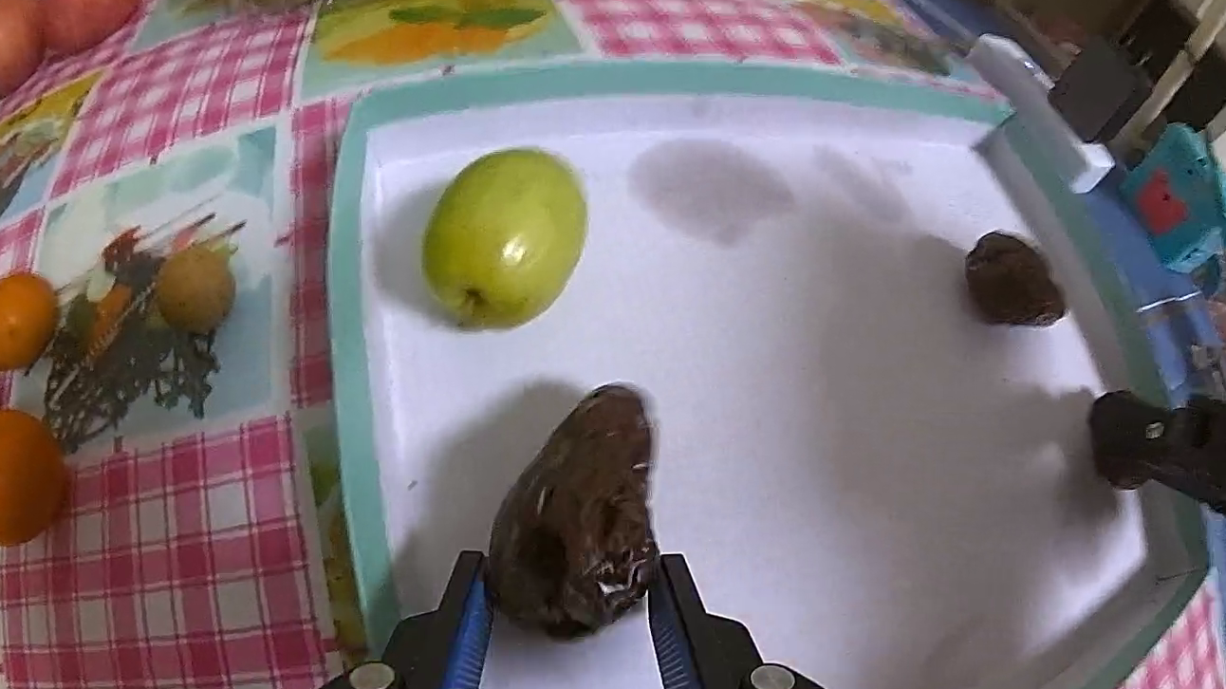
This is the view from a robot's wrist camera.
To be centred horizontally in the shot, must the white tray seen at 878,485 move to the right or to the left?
Left

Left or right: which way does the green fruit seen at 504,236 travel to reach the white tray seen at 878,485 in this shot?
Right

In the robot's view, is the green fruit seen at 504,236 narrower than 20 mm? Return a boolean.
False

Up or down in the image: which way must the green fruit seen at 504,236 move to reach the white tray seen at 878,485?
Down

